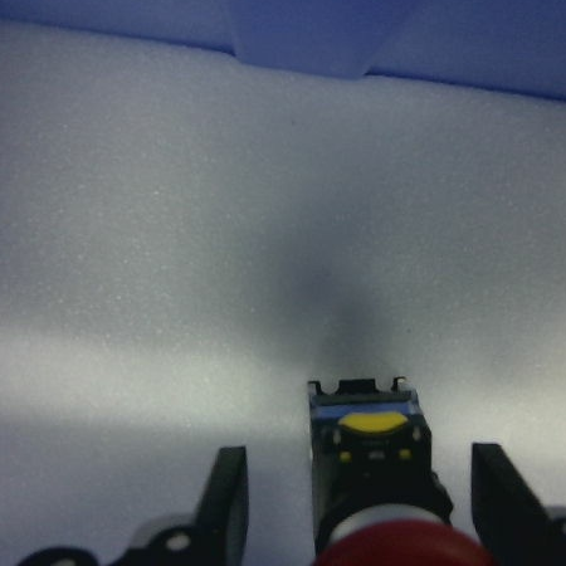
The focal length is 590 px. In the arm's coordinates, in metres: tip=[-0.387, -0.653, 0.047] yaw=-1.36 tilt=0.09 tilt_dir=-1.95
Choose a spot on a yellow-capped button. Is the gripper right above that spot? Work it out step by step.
Yellow-capped button: pixel (385, 421)
Where the gripper would land: (349, 447)
Offset right in the picture ≈ 0.003 m
Offset up in the picture ≈ 0.025 m
Picture right, in the arm's axes = (cos(yaw), sin(yaw)) = (cos(-1.36), sin(-1.36)) = (0.209, -0.978)
Picture up, in the arm's axes = (-sin(yaw), cos(yaw)) = (0.978, 0.209)
Move = offset right × picture right + offset up × picture up = 0.003 × (0.209, -0.978) + 0.025 × (0.978, 0.209) = (0.025, 0.002) m
Target = tip + move = (-0.387, -0.653) + (0.025, 0.002) = (-0.362, -0.651) m
Distance to move = √(0.025² + 0.002²) = 0.025 m
Lined up (within 0.02 m)? 0.025 ≥ 0.02, so no
